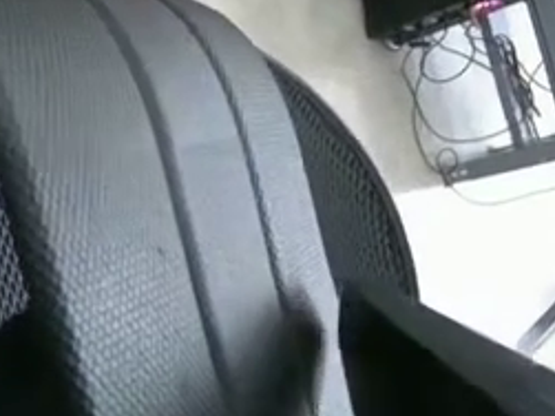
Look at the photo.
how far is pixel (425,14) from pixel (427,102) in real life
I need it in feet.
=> 1.3
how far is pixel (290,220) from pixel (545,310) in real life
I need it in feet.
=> 11.5
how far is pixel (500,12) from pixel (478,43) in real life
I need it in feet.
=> 0.6
